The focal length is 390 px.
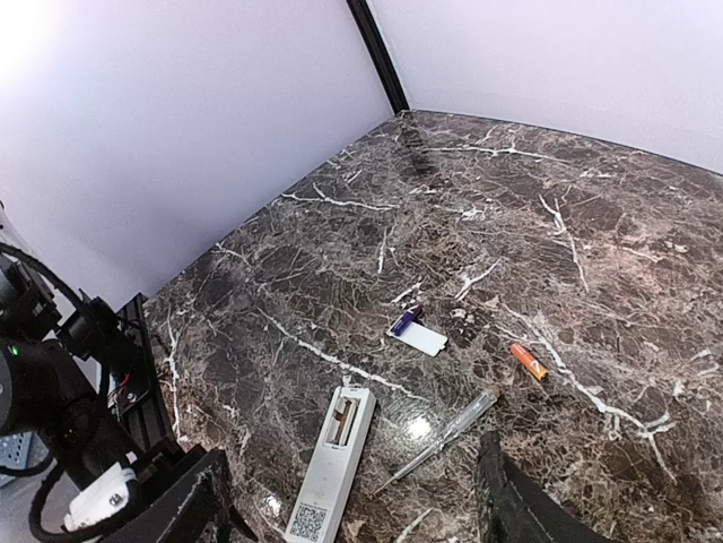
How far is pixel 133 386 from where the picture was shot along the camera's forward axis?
48.5 cm

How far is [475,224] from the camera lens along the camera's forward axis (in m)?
0.460

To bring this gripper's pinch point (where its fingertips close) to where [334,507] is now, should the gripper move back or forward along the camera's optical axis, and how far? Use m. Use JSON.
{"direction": "forward", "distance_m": 0.170}

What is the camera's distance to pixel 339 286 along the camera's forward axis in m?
0.479

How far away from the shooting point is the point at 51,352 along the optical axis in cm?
20.5

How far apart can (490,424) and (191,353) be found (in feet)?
1.322

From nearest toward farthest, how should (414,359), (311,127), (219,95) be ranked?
(414,359) → (219,95) → (311,127)

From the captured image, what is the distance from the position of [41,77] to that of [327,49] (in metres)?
0.573

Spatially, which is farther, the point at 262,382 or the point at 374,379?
the point at 262,382

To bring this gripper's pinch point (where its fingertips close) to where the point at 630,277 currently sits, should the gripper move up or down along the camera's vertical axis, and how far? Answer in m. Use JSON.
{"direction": "up", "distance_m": 0.047}

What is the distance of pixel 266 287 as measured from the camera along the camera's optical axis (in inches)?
21.30

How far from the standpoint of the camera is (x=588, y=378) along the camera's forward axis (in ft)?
0.886

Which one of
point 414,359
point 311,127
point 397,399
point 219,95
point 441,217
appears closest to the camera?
point 397,399

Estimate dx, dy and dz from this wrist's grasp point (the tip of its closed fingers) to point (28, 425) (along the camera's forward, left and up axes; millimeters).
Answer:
(53, 174, -31)

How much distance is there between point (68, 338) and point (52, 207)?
302 mm

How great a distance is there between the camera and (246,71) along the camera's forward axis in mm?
665

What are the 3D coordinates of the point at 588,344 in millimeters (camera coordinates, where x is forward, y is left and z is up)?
(290, -207, -63)

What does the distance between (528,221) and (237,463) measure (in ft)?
1.375

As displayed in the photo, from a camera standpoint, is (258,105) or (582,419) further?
(258,105)

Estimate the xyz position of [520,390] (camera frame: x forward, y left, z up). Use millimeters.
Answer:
(291, -141, -98)

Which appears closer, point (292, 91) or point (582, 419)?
point (582, 419)

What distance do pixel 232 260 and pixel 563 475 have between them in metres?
0.572

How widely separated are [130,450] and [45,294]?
0.417 feet

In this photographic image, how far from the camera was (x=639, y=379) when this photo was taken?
24.5 cm

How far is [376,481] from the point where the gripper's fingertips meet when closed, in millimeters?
226

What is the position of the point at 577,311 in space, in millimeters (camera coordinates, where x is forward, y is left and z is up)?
(317, -212, -36)

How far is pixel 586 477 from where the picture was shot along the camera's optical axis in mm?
217
